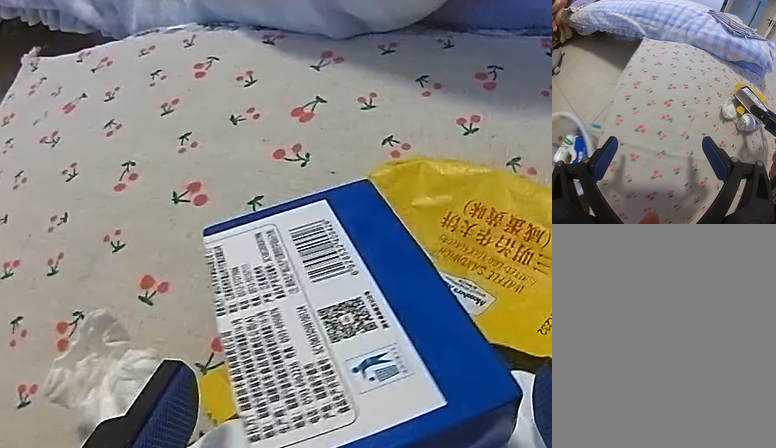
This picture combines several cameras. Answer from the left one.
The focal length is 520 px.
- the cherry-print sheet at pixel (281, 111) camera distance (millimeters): 241
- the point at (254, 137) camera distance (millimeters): 235
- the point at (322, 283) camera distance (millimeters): 128
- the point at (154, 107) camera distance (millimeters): 269
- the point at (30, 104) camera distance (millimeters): 330
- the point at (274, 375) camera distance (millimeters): 109
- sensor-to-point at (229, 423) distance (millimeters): 133
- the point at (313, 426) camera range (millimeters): 98
